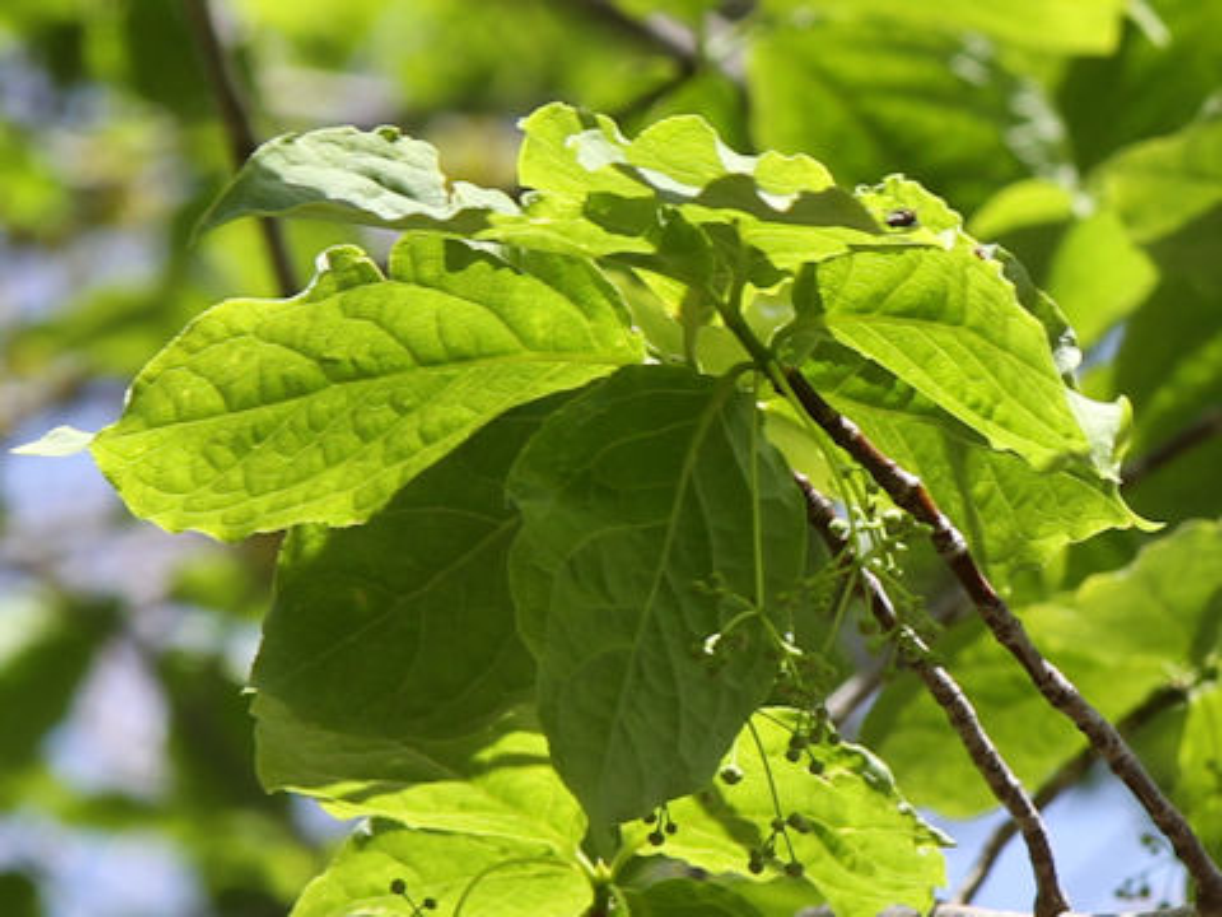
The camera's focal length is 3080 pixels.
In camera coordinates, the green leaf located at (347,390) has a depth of 644mm.
